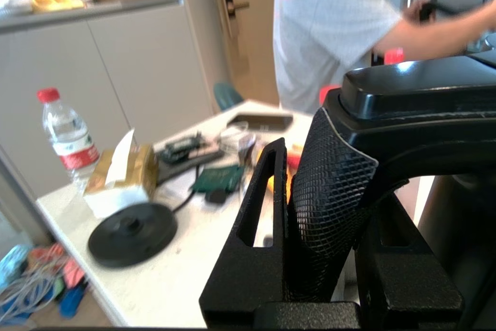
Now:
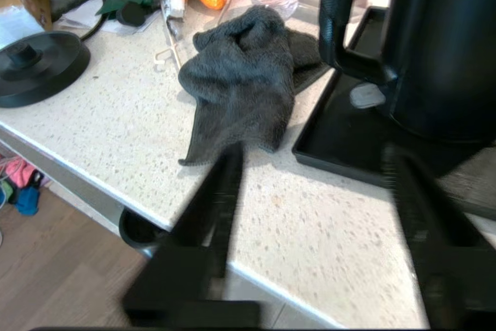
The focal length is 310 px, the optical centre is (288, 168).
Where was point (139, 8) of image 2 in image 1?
[224, 193]
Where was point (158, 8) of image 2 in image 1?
[237, 191]
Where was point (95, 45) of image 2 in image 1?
[183, 218]
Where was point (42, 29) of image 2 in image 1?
[147, 200]
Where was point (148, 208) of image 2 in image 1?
out of view
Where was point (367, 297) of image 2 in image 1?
out of view
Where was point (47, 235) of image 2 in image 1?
out of view
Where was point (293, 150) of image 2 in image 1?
out of view
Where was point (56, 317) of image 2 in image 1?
out of view
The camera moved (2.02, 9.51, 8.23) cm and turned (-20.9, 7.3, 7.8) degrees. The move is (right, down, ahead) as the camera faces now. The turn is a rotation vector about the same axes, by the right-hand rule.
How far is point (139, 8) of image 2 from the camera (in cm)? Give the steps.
Same point in image 1: (224, 193)
Lens distortion: small
Without the rotation = (224, 193) rotated by (20.9, -7.3, -7.8) degrees = (174, 89)
Disparity in y = 89 − 8 = 81 px
Pixels from centre = 89 − 168 = -79 px
Depth = (focal length × move down − pixels from centre × move ahead) ÷ disparity = (310 × 9.51 − (-79) × 8.23) ÷ 81 = (2948.1 − (-650.17)) ÷ 81 = 3598.27 ÷ 81 = 44.4 cm
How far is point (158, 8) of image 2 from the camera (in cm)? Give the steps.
Same point in image 1: (237, 191)
Lens distortion: small
Without the rotation = (237, 191) rotated by (20.9, -7.3, -7.8) degrees = (188, 85)
Disparity in y = 85 − 8 = 77 px
Pixels from centre = 85 − 168 = -83 px
Depth = (focal length × move down − pixels from centre × move ahead) ÷ disparity = (310 × 9.51 − (-83) × 8.23) ÷ 77 = (2948.1 − (-683.09)) ÷ 77 = 3631.19 ÷ 77 = 47.2 cm
